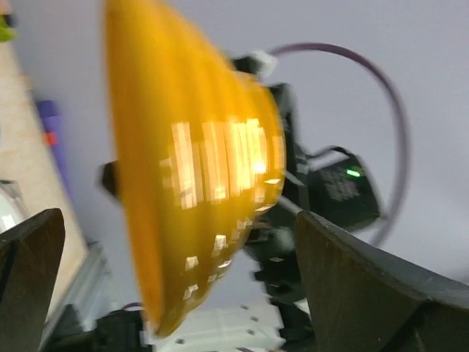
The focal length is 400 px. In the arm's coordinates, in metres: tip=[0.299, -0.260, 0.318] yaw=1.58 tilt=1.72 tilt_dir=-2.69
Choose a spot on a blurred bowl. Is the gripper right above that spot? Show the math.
Blurred bowl: pixel (185, 160)
Where the gripper would land: left of the picture
Gap right in the picture: about -0.036 m (measured in the arm's xy plane; from this camera angle, the point appears right of the landing spot)
Gap up in the picture: about -0.038 m
Picture right, in the arm's axes = (cos(yaw), sin(yaw)) = (cos(1.58), sin(1.58)) = (-0.009, 1.000)
Picture up, in the arm's axes = (-sin(yaw), cos(yaw)) = (-1.000, -0.009)
Move = gap right * picture right + gap up * picture up = -0.036 * (-0.009, 1.000) + (-0.038) * (-1.000, -0.009) = (0.038, -0.036) m
New position = tip + move = (0.299, -0.260) + (0.038, -0.036) = (0.337, -0.296) m
Distance to move = sqrt(0.038^2 + (-0.036)^2) = 0.052 m
Lined up (within 0.02 m)? 0.052 >= 0.02, so no
